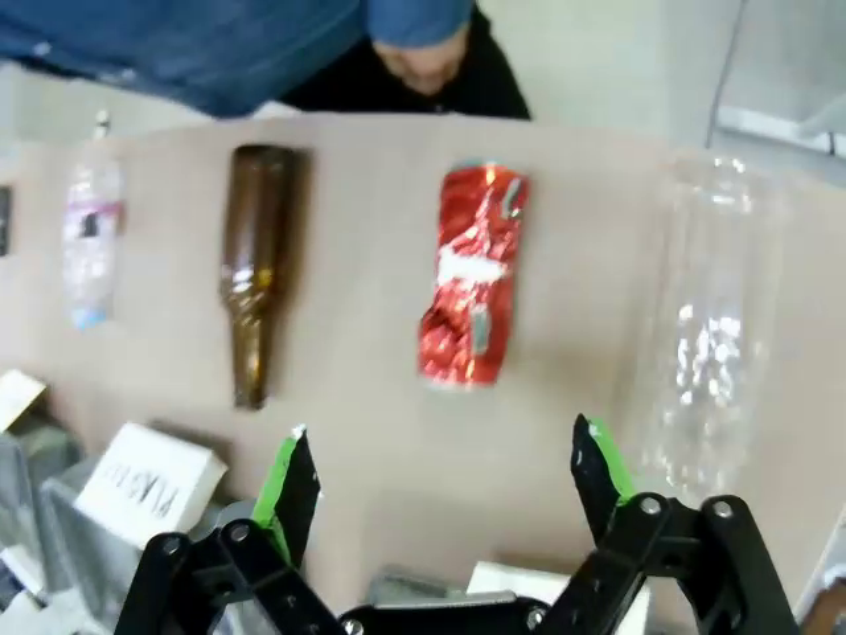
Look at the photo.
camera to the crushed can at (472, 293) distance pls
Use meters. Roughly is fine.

0.28 meters

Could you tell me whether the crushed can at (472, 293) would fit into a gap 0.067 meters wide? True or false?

true

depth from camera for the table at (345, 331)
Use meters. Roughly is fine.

0.35 meters

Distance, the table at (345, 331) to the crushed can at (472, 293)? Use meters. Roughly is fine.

0.12 meters

